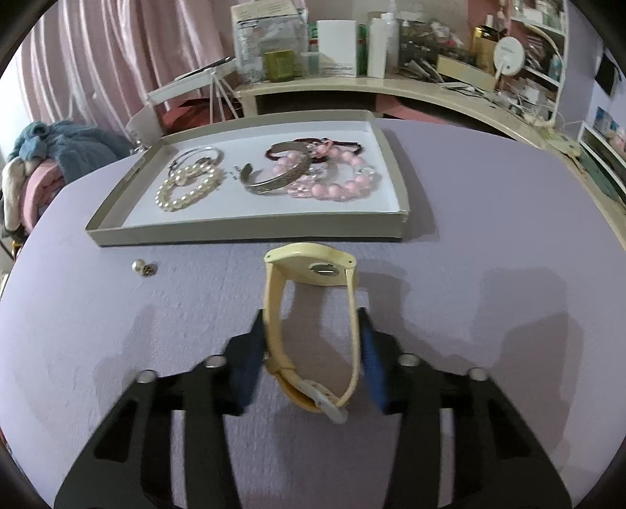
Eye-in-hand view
* **3D distance between the tray at 250,233 and the point at 464,252 (centimetres):** 15.1
* **the yellow watch at 311,313 depth (centimetres):** 13.2
* **the tray at 250,233 vs the point at 202,92 nearer:** tray at 250,233
* **farther one between the point at 223,248 and the purple table at 489,313:** point at 223,248
